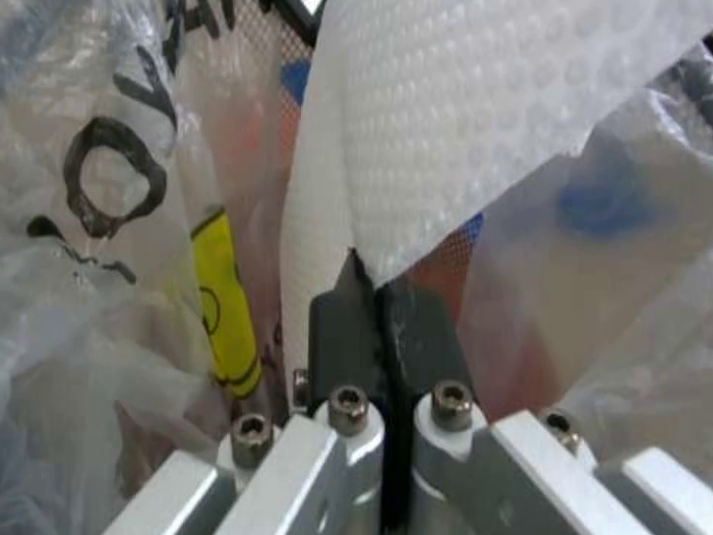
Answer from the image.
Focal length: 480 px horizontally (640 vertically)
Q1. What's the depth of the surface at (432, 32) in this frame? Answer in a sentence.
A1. That's 0.111 metres.

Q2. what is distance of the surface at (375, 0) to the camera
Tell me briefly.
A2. Close to 0.126 metres.

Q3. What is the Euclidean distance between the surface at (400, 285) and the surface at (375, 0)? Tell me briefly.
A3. roughly 0.056 metres

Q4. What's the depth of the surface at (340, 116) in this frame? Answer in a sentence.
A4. The depth is 0.139 metres.

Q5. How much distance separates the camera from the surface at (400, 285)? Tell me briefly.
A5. Roughly 0.122 metres from the viewpoint.

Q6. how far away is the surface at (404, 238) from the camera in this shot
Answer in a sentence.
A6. That's 0.117 metres.

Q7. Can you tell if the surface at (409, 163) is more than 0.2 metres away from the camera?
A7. No

